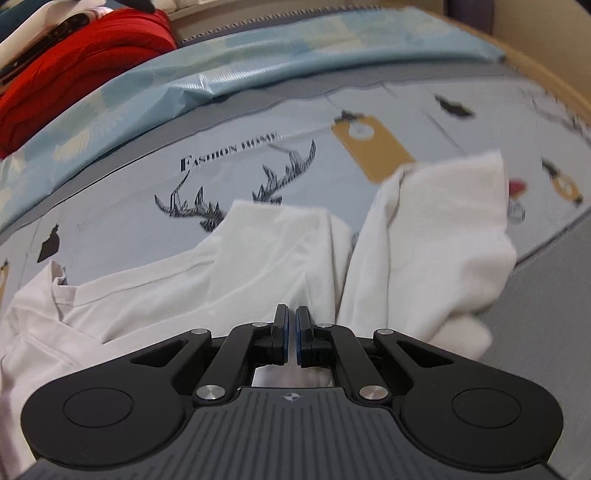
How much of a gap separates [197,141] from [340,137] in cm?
18.4

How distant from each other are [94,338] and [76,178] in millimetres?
346

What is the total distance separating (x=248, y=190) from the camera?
0.864 ft

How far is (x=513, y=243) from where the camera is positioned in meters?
0.19

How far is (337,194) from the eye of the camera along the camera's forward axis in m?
0.24

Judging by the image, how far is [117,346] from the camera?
166 millimetres

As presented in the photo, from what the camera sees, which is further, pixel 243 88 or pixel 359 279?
pixel 243 88

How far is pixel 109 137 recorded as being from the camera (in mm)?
375

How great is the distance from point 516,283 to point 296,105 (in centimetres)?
33.4

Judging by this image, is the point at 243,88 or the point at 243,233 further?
the point at 243,88

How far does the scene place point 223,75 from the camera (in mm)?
403

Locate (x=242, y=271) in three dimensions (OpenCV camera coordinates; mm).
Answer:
(-32, 15, 178)

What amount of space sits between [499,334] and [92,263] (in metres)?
0.39

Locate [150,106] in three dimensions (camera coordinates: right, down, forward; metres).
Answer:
(-0.241, -0.239, 0.379)

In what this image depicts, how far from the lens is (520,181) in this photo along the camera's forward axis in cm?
22.1

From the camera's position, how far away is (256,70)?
0.40 metres

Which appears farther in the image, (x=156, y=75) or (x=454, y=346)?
(x=156, y=75)

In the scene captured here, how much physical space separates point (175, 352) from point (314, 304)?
0.264ft

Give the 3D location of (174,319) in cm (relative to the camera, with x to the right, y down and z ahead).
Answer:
(-8.1, 4.9, 17.4)

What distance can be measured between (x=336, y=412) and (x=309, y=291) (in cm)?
9.7

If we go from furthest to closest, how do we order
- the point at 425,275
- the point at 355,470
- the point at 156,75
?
the point at 156,75 → the point at 425,275 → the point at 355,470

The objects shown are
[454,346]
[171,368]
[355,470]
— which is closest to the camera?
[355,470]

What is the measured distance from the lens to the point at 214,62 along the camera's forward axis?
446 mm
